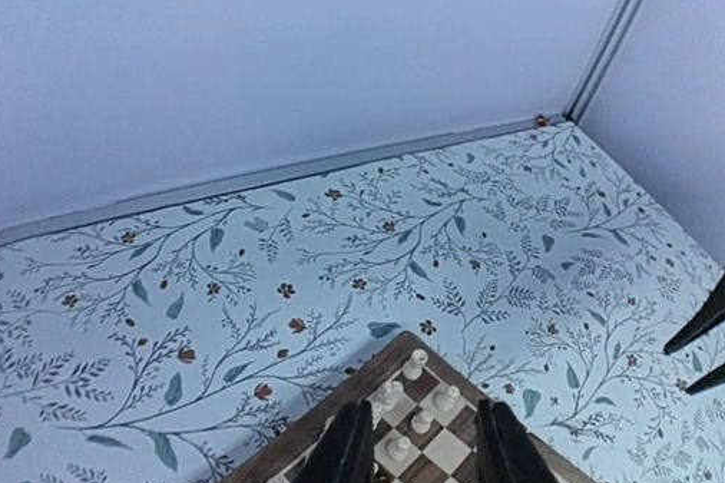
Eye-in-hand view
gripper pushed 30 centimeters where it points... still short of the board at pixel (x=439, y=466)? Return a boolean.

false

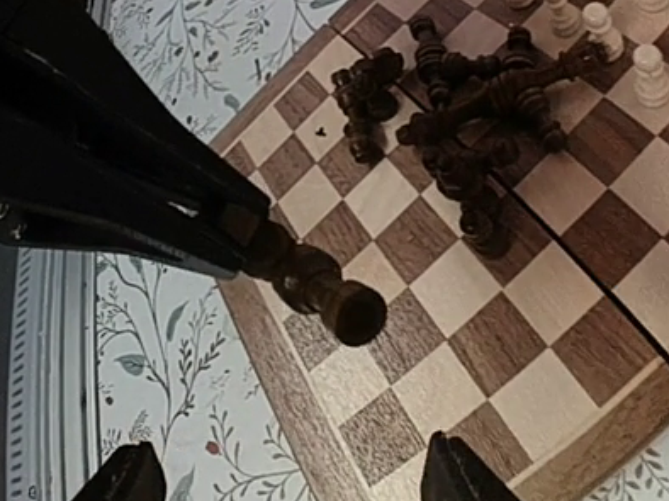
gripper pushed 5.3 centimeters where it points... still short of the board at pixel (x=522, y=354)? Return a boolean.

true

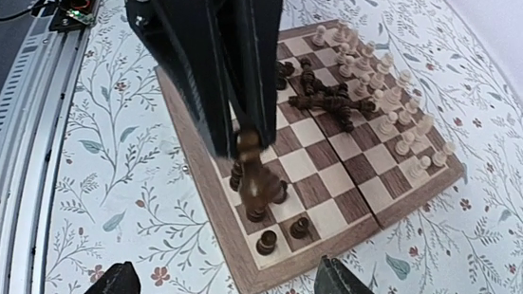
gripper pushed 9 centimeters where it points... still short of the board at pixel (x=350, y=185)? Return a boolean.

true

